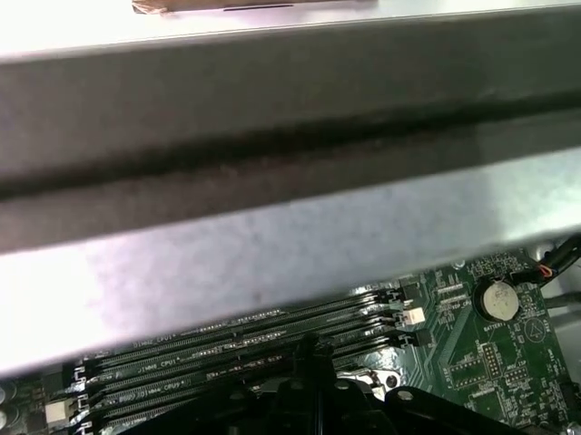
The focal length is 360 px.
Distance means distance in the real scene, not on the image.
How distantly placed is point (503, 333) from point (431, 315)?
1.62 inches

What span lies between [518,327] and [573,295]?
0.191 ft

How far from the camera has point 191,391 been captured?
0.514ft

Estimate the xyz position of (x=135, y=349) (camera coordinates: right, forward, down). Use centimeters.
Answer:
(-6.7, 15.6, 5.6)

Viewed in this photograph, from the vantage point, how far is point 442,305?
183mm

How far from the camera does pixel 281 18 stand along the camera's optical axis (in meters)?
0.226

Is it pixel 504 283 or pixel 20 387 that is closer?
pixel 20 387

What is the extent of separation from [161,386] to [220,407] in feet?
0.308

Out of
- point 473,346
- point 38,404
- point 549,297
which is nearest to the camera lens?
point 38,404

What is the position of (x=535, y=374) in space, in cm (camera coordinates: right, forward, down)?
(12.7, 18.4, 7.9)

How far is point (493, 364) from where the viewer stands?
181mm

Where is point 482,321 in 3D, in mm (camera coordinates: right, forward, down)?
(100, 185, 51)

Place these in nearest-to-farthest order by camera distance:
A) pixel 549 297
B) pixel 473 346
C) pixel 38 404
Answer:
pixel 38 404 < pixel 473 346 < pixel 549 297

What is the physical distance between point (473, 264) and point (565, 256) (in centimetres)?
6.6

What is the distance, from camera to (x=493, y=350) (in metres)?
0.183

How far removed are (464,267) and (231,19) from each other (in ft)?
0.655

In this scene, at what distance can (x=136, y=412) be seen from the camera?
0.495ft

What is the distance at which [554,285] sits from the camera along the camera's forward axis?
8.39 inches

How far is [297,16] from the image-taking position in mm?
228

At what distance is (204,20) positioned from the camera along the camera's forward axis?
21.7cm

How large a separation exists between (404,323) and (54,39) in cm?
23.9

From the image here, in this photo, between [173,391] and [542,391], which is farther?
[542,391]

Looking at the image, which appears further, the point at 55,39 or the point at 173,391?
the point at 55,39
